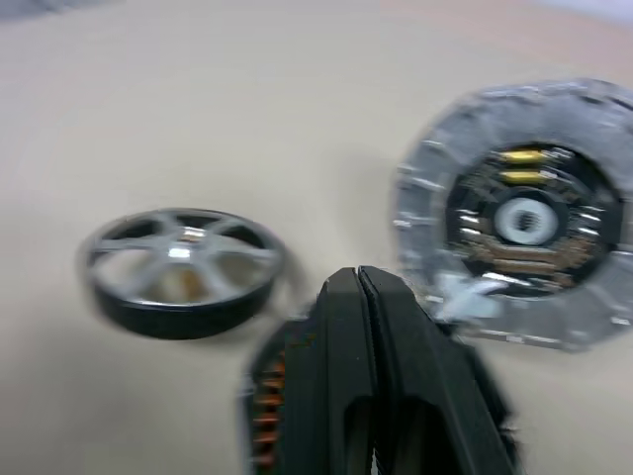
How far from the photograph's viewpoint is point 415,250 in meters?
0.151

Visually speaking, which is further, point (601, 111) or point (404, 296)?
point (601, 111)

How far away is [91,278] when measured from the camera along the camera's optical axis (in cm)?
15.1

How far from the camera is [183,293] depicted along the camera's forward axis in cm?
15.3

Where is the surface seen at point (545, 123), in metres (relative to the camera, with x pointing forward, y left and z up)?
(0.122, -0.074, 0.036)

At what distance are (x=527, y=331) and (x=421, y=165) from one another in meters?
0.070

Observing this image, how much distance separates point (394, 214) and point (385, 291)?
7.7 cm

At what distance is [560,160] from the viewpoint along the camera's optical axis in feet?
0.405

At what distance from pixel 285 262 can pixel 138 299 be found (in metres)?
0.072

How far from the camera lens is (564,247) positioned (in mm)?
130

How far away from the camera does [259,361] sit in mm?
135

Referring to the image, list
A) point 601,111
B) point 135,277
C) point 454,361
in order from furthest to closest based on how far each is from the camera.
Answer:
point 135,277, point 601,111, point 454,361

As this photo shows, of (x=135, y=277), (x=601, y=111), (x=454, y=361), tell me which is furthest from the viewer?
(x=135, y=277)

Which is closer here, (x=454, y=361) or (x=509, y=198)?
(x=454, y=361)

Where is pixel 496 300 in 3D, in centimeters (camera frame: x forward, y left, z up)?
(14.1, -6.7, -2.3)

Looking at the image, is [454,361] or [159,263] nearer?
[454,361]

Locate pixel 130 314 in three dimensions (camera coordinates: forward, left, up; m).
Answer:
(0.140, 0.065, -0.028)

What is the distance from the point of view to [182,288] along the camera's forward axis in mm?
155

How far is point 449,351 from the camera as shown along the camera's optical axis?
6.5 cm

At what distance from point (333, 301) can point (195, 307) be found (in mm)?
82

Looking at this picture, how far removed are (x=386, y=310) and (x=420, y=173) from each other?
0.084 metres

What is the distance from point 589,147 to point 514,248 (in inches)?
1.54

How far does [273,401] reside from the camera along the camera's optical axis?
127 mm
